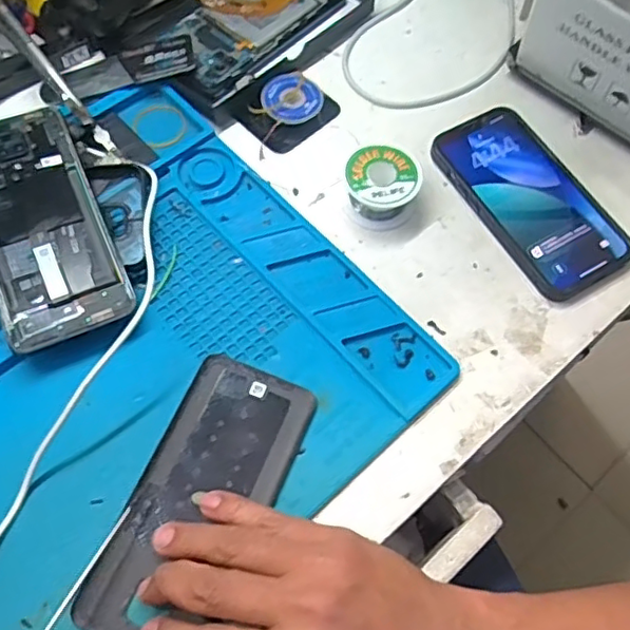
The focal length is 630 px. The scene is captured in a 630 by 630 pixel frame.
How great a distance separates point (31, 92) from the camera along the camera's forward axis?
482 mm

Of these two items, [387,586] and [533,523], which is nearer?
[387,586]

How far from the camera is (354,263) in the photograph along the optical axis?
16.51 inches

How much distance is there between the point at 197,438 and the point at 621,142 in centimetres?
37.8

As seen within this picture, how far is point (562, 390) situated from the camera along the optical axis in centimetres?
115.3

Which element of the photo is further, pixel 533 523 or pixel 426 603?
pixel 533 523

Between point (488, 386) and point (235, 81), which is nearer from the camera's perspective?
point (488, 386)

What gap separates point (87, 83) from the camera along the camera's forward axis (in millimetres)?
476

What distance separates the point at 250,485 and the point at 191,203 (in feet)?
0.65

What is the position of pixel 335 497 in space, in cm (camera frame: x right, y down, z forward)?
(1.1, 10.3, 35.6)

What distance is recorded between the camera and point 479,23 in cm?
53.5

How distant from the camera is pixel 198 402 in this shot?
14.79 inches

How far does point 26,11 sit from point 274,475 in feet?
1.32

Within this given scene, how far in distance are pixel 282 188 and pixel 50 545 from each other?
0.27 m

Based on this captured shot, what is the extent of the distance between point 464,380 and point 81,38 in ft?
1.27

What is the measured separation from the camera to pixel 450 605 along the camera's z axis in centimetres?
30.6

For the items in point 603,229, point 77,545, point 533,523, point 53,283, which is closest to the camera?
point 77,545

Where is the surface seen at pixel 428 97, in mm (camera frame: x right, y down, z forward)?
(90, -171, 496)

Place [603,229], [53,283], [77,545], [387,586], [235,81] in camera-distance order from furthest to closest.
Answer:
[235,81] → [603,229] → [53,283] → [77,545] → [387,586]

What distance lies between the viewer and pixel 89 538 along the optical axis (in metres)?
0.34

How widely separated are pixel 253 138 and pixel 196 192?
6.5 cm

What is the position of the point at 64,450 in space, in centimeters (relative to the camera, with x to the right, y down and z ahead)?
(-14.1, 7.6, 35.8)

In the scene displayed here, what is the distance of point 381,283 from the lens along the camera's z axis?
0.42 metres
